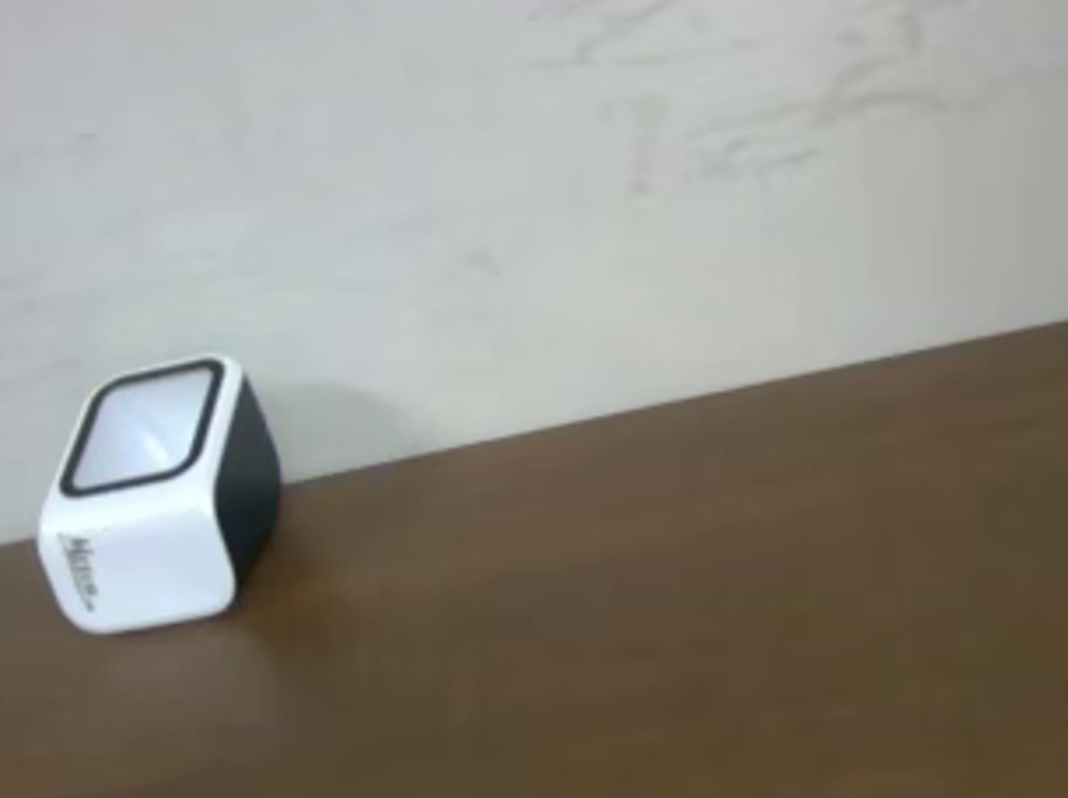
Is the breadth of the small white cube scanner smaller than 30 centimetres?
yes
